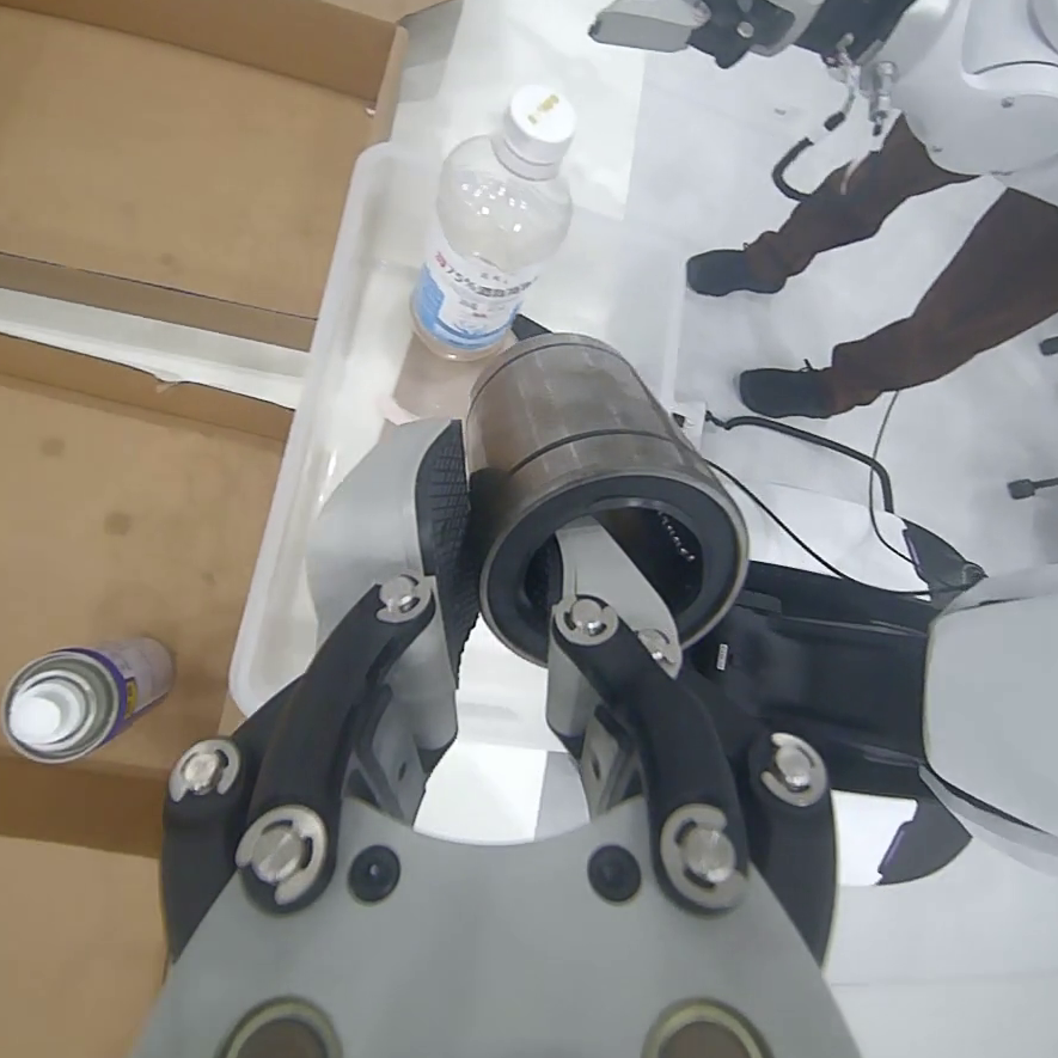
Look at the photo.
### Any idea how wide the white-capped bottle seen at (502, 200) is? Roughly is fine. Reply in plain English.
The span of the white-capped bottle seen at (502, 200) from edge to edge is 6 cm.

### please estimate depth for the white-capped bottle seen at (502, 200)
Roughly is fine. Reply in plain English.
The scene depth at the white-capped bottle seen at (502, 200) is 26 cm.

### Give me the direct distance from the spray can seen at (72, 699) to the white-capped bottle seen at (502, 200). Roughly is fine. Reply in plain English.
The vector from the spray can seen at (72, 699) to the white-capped bottle seen at (502, 200) has a length of 27 cm.

